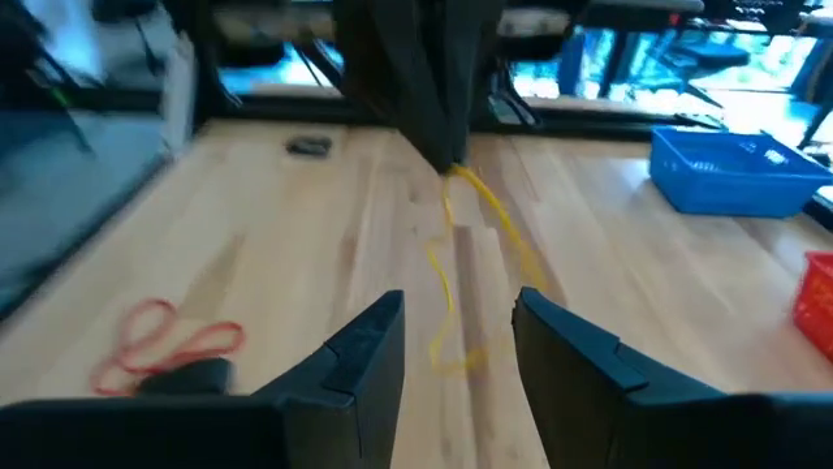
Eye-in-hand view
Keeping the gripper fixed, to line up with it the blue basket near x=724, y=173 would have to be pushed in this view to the left.
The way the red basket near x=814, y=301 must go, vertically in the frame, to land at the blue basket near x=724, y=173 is up.
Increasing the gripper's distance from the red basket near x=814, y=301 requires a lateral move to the left.
